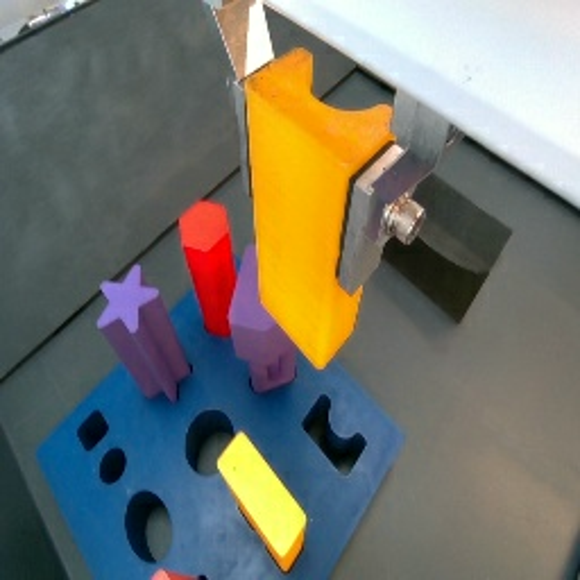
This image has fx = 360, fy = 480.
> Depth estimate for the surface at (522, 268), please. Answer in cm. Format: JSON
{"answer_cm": 44.2}
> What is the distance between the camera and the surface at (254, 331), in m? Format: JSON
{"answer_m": 0.240}
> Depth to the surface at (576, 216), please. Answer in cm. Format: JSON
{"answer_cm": 47.7}
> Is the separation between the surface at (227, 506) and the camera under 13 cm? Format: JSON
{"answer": false}
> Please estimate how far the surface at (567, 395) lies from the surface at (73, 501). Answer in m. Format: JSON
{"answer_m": 0.481}
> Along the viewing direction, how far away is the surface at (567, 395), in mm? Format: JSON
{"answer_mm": 371}
